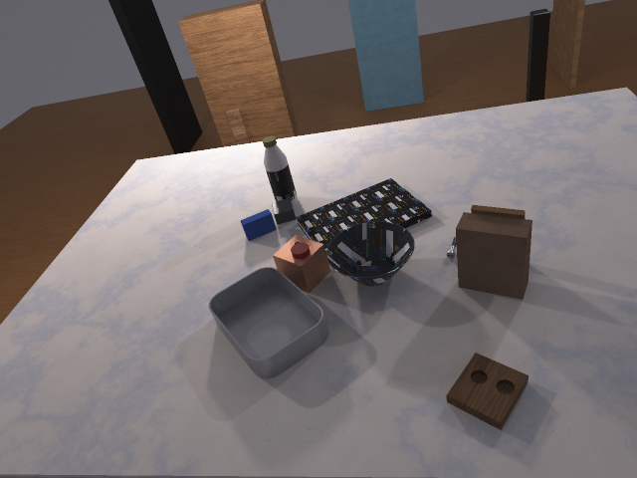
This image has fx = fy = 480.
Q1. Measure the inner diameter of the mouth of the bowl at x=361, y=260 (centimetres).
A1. 15.6

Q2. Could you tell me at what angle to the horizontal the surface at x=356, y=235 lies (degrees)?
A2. 55

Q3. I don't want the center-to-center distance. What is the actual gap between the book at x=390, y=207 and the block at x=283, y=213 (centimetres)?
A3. 1.7

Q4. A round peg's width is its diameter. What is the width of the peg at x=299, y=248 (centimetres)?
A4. 3.4

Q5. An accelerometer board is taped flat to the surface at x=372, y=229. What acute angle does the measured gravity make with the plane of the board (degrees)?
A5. 35

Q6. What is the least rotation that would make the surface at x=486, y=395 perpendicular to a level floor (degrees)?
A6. 90

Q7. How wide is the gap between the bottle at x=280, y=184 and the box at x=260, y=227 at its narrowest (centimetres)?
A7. 6.7

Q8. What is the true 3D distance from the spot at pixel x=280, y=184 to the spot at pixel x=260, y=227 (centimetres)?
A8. 11.8

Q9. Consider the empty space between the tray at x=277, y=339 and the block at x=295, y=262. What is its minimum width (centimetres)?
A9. 0.8

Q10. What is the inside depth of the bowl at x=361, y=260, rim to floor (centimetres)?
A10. 6.0

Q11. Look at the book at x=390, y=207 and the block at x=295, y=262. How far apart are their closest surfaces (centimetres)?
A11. 1.6

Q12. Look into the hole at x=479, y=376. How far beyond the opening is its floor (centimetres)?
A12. 0.8

